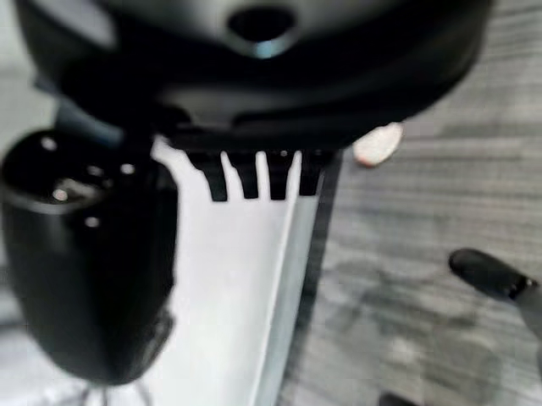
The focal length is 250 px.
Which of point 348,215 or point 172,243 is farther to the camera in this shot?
point 348,215

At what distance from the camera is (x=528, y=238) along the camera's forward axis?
526mm

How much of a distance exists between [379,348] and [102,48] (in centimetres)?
79.7

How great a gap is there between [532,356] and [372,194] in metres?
0.469

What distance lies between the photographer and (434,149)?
0.659 metres

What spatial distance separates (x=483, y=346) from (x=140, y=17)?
77.9 cm

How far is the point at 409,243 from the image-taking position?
2.160ft

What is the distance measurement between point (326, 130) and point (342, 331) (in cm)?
72.5

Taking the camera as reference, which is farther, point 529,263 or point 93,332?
point 529,263

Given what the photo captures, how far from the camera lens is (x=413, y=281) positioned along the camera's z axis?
637mm

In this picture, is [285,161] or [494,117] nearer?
[285,161]

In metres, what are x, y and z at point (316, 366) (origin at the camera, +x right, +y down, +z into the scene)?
(0.121, 0.408, 0.673)

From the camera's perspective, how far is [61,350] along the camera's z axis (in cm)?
7.1

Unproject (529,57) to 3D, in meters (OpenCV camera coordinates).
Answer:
(0.605, -0.361, 0.580)

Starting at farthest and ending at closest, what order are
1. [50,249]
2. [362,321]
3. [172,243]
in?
[362,321]
[172,243]
[50,249]

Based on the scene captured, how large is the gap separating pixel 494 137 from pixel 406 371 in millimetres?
608

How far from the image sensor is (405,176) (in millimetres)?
688

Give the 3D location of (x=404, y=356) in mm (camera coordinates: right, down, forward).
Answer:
(338, 366, 646)

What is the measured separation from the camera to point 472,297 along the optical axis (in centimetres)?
58.3

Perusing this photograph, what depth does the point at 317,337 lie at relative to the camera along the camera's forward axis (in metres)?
0.692

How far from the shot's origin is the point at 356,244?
2.330 feet

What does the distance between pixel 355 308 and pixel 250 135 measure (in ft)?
2.319

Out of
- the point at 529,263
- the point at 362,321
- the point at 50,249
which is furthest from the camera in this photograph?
the point at 362,321
